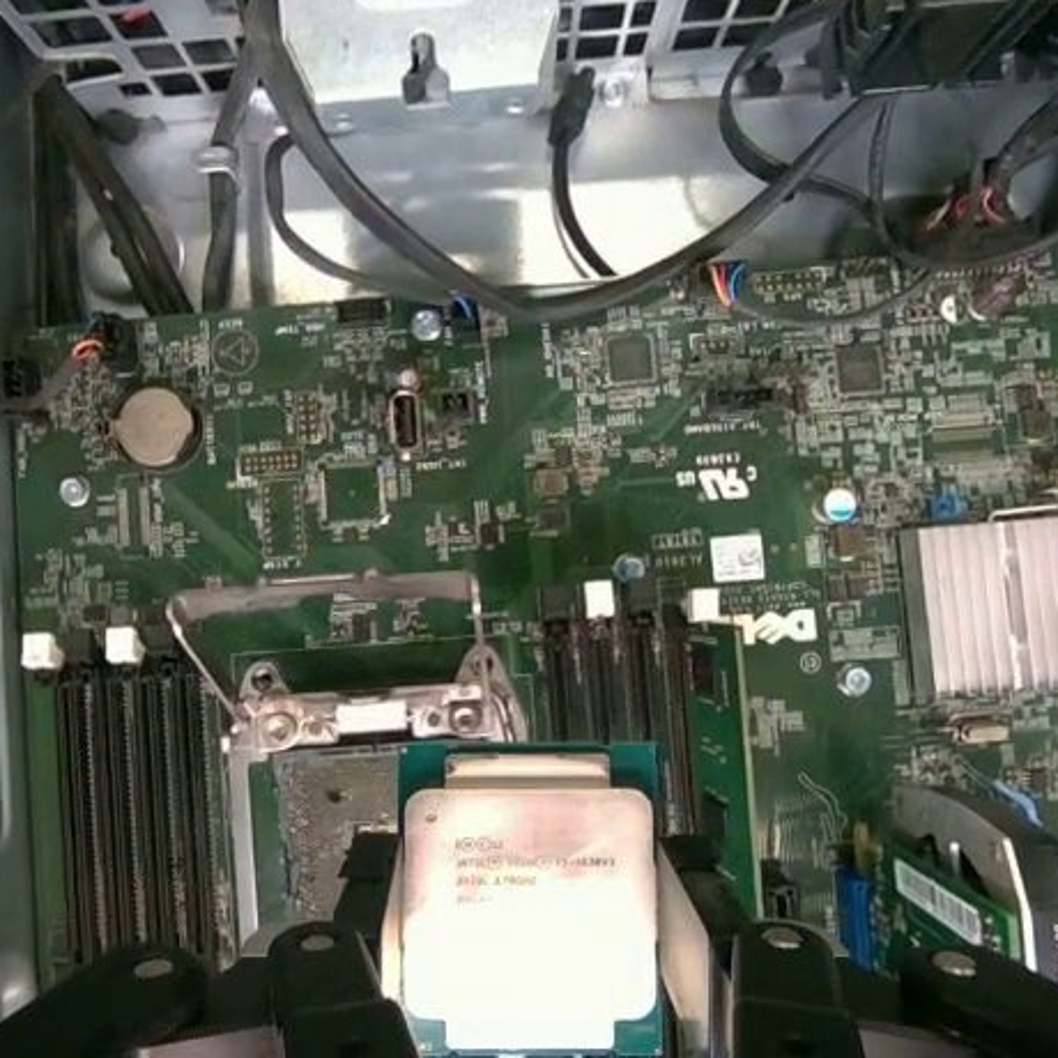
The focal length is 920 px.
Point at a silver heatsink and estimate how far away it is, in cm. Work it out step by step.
Location: (1003, 596)
Edge pixels: (999, 523), (1015, 690)
Apparent size = √((1015 − 999)² + (690 − 523)²) = 168 px
True size ≈ 4.0 cm
Distance = focal length × true size / apparent size = 920 × 4.0 / 168 = 21.9 cm
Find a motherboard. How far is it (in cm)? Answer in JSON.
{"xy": [877, 569], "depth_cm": 22.8}
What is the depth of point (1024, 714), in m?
0.226
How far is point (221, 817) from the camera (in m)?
0.229
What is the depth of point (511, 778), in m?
0.160
